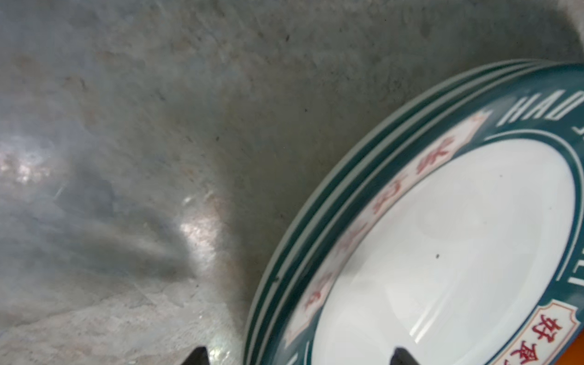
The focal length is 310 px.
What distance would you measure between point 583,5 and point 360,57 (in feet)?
0.362

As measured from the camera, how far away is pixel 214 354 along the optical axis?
13.0 cm

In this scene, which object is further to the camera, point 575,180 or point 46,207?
point 575,180

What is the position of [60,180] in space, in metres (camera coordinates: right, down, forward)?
(-0.063, 0.000, 0.085)

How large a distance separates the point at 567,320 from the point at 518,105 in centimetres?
15.4

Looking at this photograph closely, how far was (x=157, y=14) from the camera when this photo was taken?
0.260 ft

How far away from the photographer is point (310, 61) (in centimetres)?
9.7

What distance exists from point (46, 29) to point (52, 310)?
0.251 ft

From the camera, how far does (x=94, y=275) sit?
9.9 cm

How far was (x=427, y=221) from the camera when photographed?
0.119 metres

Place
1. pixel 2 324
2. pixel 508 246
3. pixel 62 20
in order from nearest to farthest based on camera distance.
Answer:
pixel 62 20, pixel 2 324, pixel 508 246

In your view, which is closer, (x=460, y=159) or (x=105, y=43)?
(x=105, y=43)

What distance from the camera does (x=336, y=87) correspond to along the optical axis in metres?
0.104

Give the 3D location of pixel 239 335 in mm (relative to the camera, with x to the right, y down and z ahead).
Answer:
(-22, 60, 132)

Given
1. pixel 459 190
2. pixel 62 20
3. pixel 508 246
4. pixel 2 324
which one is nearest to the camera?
pixel 62 20

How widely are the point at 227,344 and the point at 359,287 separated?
0.196 ft

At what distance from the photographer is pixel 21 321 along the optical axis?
9.6 cm

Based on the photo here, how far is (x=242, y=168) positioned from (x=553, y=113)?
108mm

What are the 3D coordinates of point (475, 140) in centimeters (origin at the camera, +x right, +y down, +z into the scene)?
(6.0, -1.3, 10.0)

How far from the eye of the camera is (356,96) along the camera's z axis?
0.108 meters

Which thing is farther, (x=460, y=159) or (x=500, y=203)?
(x=500, y=203)

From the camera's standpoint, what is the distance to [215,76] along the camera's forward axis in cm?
8.9
